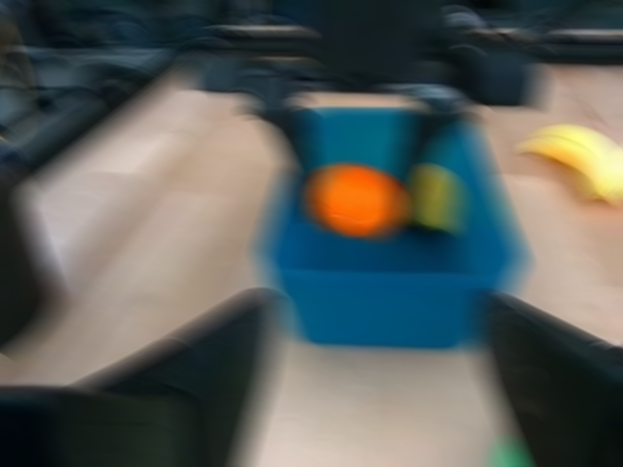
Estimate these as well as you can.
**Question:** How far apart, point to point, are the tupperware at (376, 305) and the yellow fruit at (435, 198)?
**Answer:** 11.7 cm.

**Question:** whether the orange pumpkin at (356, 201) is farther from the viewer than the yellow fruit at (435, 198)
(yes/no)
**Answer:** No.

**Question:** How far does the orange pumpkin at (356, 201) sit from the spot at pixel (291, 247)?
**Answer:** 4.9 cm.

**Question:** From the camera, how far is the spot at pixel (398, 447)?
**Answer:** 19.5 cm.

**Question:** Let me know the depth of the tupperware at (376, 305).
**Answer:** 20.5 cm.

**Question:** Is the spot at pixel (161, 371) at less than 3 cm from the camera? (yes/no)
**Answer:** No.

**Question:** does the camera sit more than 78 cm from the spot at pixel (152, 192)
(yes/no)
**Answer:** No.

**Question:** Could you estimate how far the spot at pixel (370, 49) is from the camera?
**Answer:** 17.4 cm.

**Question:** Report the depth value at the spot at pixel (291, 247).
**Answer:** 25.8 cm.

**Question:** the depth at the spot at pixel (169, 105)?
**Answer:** 53.9 cm.

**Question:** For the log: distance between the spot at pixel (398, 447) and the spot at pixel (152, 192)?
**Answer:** 29.7 cm.

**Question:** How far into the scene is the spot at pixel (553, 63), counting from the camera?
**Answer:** 57.5 cm.

